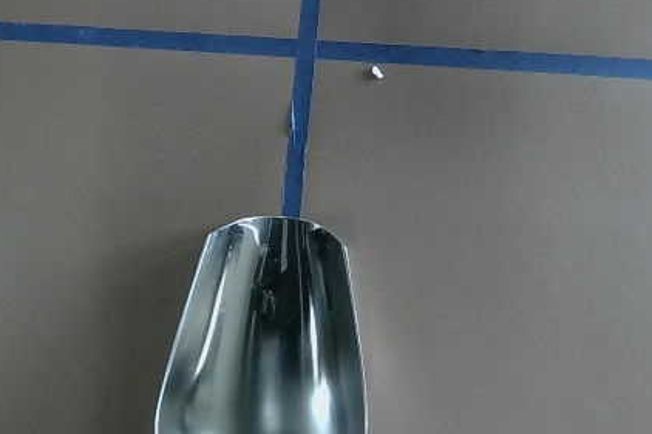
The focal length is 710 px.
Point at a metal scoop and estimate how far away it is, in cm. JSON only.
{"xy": [260, 414], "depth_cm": 34.0}
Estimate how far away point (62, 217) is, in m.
0.385
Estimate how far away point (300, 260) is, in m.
0.357
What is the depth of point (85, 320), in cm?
38.0
